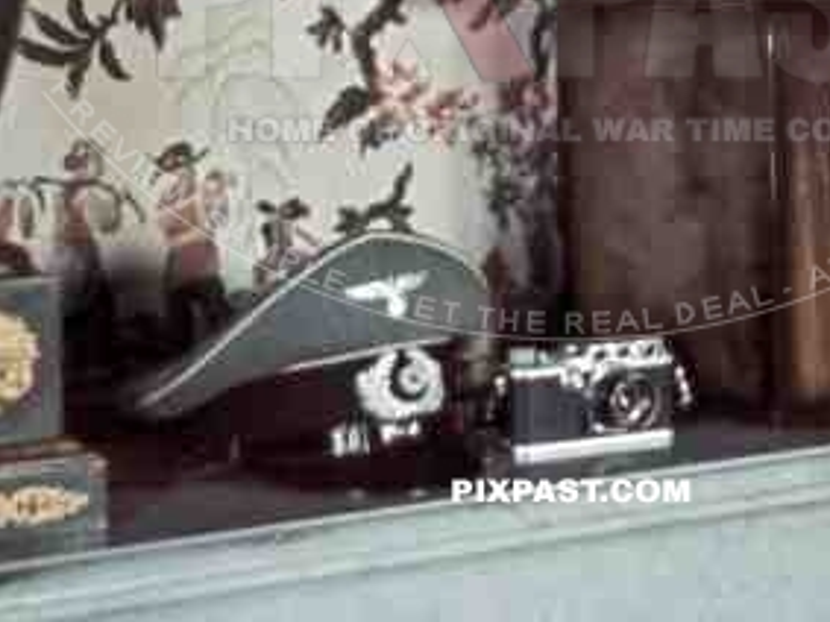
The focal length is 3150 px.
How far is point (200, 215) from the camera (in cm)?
234.2
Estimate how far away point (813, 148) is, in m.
2.173
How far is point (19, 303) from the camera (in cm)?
190.6
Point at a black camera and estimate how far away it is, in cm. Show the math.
Pixel: (590, 400)
Opposite edges: (500, 412), (690, 385)
Apparent size = √((690 − 500)² + (412 − 385)²) = 192 px
Real size ≈ 12.8 cm
Distance from the camera = focal length × real size / apparent size = 3150 × 12.8 / 192 = 210.0 cm
